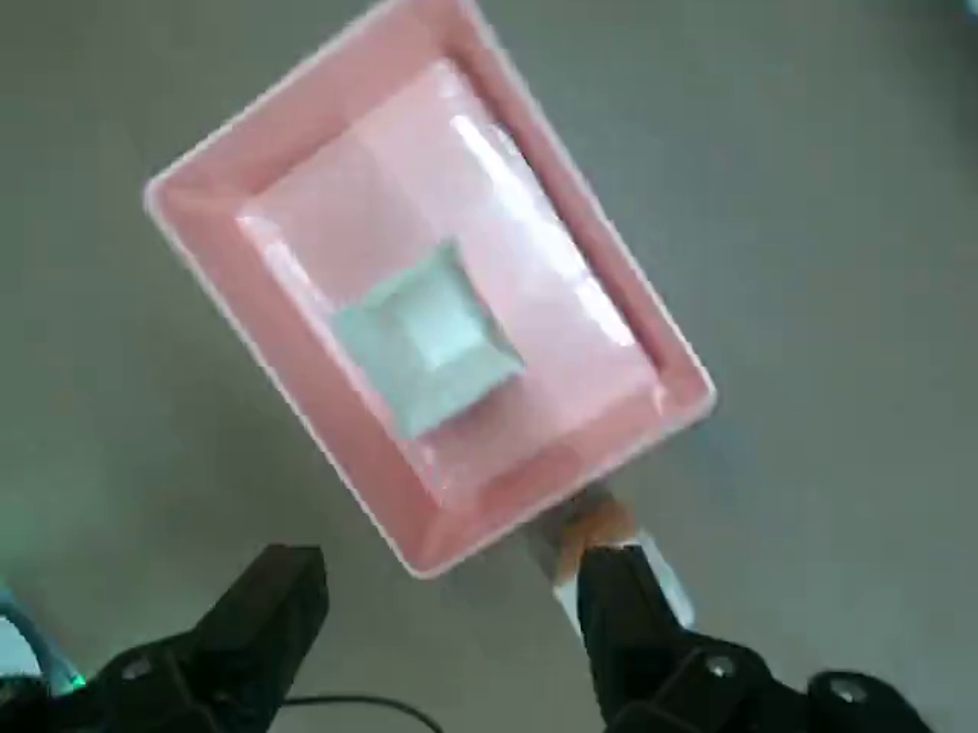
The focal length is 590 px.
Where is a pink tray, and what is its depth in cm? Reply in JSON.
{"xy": [520, 492], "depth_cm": 43.4}
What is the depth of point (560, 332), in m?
0.473
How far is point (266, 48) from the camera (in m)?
0.456
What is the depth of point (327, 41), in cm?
45.3
